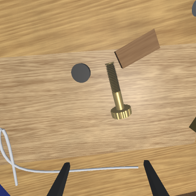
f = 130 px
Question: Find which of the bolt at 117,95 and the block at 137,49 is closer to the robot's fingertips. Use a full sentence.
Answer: Comparing the bolt at 117,95 with the block at 137,49, the fingertips are nearer to the bolt.

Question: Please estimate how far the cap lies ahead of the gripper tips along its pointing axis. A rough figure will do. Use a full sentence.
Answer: The axial distance from the jaws to the cap is 0.12 m.

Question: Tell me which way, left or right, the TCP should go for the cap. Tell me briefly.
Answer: The cap is positioned to the gripper's left.

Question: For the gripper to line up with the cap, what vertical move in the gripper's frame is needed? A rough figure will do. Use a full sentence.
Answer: In the tool frame, the up-or-down offset from the tool line to the cap is 0.07 m up.

